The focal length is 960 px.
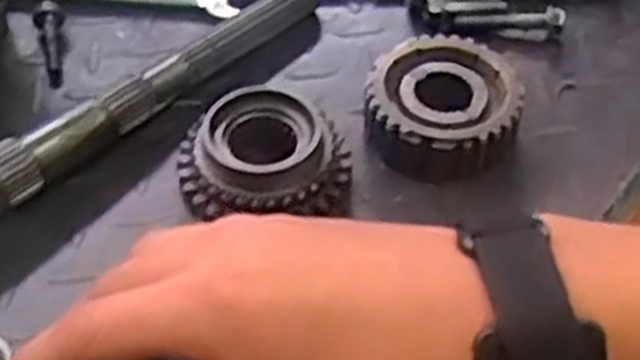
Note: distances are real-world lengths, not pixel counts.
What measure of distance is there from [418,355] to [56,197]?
0.694ft

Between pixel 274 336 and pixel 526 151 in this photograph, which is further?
pixel 526 151

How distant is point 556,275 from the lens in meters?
0.280

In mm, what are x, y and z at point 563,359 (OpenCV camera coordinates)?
(67, 50, 271)

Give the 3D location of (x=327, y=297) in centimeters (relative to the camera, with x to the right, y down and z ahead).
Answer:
(0.2, 3.5, 28.1)

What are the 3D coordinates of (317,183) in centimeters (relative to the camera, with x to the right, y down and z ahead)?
(-0.1, 0.1, 41.0)

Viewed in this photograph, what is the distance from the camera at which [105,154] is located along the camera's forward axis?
0.436 m

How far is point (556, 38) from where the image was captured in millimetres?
491

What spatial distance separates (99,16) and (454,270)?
0.940 feet

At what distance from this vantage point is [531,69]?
47.9cm

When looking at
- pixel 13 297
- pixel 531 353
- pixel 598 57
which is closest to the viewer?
pixel 531 353

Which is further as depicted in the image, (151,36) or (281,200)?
(151,36)

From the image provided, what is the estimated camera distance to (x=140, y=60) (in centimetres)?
48.2

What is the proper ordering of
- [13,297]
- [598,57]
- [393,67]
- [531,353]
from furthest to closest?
[598,57] > [393,67] > [13,297] > [531,353]

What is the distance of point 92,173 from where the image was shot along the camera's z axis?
0.434m

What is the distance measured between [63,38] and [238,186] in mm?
156

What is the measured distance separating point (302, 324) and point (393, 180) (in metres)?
0.166

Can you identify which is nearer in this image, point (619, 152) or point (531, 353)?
point (531, 353)

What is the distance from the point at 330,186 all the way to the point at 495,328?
155mm

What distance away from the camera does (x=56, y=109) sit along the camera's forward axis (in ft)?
1.526

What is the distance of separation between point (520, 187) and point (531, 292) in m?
0.170

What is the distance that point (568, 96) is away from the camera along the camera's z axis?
469mm

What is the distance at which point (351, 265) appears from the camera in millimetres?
289
